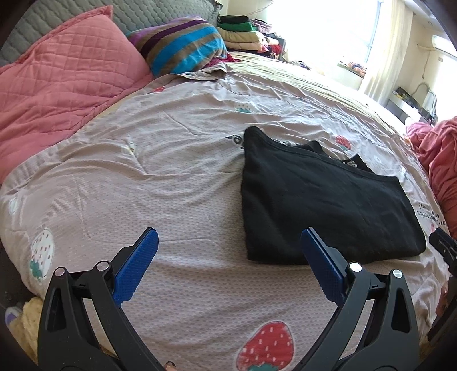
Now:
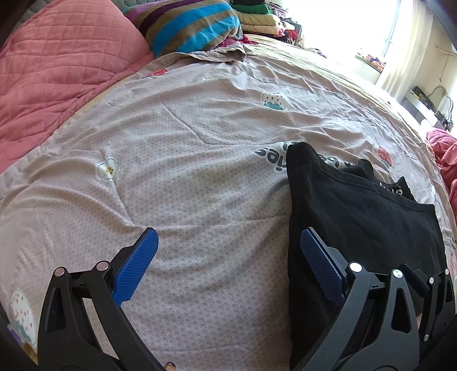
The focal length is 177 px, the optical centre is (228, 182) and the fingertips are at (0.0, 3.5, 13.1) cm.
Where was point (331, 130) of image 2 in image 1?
[287, 123]
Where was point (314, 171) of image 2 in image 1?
[259, 141]
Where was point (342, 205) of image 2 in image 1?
[282, 162]
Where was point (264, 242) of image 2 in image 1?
[228, 183]
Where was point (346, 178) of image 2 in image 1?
[290, 149]
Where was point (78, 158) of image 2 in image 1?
[107, 143]
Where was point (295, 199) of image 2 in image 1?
[246, 158]
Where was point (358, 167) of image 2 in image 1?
[306, 145]
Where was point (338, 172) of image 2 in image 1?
[284, 146]
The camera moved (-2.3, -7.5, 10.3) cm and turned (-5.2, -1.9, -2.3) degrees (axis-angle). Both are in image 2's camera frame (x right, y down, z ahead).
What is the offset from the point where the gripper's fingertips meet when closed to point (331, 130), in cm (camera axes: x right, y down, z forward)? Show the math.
Match in image 1: (287, 123)
Lens distortion: too large to triangulate
Depth: about 26.4 cm
Right of the camera: about 18.2 cm
Down from the camera: about -9.1 cm
Offset = (right, down, depth) - fingertips = (18.2, -9.1, 26.4) - (0.0, 3.5, 13.1) = (18.2, -12.6, 13.3) cm
Between the fingers? no
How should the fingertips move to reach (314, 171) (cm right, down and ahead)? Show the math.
Match in image 1: (259, 141)
Lens distortion: too large to triangulate
Depth: about 16.0 cm
Right of the camera: about 8.5 cm
Down from the camera: about -1.1 cm
Offset = (right, down, depth) - fingertips = (8.5, -1.1, 16.0) - (0.0, 3.5, 13.1) = (8.5, -4.6, 2.9) cm
Between the fingers? no
